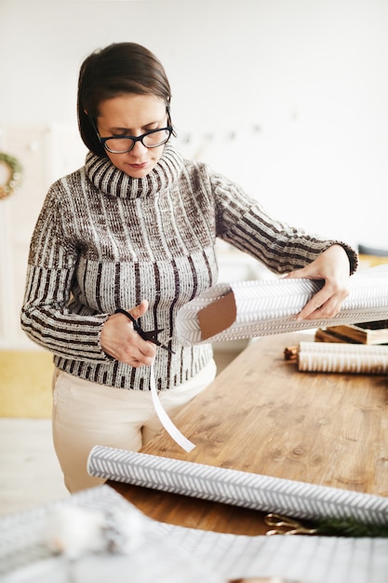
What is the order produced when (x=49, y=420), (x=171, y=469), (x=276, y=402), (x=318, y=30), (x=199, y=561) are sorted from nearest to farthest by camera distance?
(x=199, y=561), (x=171, y=469), (x=276, y=402), (x=49, y=420), (x=318, y=30)

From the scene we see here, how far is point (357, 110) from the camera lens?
15.2 ft

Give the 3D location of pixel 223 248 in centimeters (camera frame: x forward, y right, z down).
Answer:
(487, 27, -40)

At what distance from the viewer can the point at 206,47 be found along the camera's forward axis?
4.77 metres

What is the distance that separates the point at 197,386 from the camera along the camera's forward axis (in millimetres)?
1379

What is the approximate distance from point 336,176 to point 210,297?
4.21m

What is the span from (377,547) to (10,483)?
246cm

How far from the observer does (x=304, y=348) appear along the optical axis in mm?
1418

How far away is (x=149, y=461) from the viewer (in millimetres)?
817

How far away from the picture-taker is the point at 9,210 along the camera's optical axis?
186 inches

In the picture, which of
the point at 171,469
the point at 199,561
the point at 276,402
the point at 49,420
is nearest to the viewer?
the point at 199,561

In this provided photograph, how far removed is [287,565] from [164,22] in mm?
5023

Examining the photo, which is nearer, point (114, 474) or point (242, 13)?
point (114, 474)

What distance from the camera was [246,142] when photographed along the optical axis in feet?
16.0

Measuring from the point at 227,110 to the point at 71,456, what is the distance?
4149 millimetres

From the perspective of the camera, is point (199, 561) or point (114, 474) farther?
point (114, 474)

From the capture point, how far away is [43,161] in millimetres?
4645

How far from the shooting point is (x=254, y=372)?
1.39 m

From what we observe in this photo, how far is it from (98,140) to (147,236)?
10.4 inches

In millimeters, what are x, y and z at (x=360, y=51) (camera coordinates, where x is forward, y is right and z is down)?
(4531, 1427, -2053)

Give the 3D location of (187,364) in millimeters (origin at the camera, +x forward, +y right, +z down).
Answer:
(1354, -17, 187)

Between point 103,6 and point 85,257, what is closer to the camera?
point 85,257

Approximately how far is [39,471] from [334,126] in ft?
12.2
